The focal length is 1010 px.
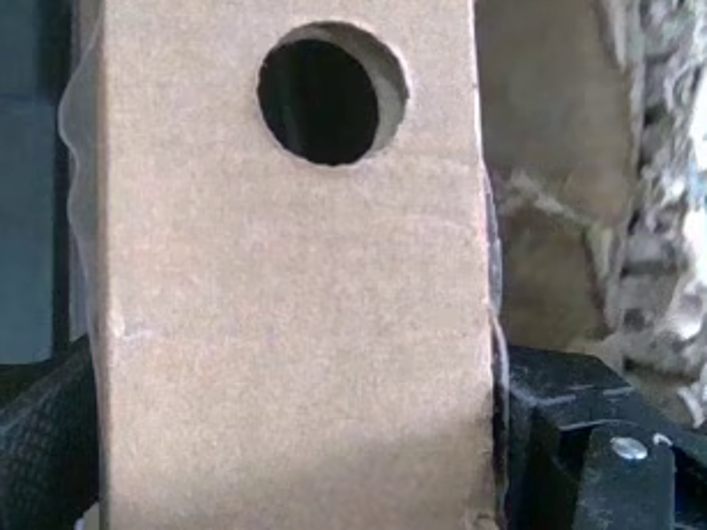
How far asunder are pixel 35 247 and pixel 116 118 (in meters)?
0.241

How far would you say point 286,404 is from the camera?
12.6cm

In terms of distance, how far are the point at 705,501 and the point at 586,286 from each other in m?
0.079

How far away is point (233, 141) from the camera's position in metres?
0.127

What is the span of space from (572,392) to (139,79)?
6.8cm

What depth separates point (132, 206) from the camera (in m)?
0.123

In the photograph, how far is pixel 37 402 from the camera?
0.392 ft

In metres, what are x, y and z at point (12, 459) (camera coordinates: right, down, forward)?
(-0.040, 0.023, 0.115)

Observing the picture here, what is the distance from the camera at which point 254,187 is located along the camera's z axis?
12.7 centimetres

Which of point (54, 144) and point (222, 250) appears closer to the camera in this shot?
point (222, 250)

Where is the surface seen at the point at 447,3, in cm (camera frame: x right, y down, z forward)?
(1.2, -3.5, 13.6)

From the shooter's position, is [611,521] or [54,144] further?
[54,144]

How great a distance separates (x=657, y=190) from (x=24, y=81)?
235mm

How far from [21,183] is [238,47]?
0.790 feet

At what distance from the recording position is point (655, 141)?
0.594 ft

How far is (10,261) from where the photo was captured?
346 mm

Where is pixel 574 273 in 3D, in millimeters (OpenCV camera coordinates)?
(41, 2, 195)

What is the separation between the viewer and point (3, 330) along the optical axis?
1.137 ft

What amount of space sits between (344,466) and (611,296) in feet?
0.263

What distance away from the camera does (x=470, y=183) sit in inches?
5.29
